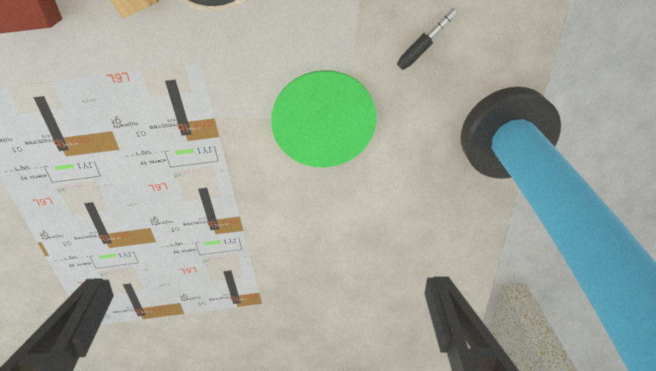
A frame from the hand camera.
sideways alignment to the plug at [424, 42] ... 10.4 cm to the right
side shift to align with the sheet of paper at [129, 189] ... 17.0 cm to the left
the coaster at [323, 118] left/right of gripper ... right
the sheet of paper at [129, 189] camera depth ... 47.2 cm
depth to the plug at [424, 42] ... 40.2 cm
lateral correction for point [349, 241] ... right
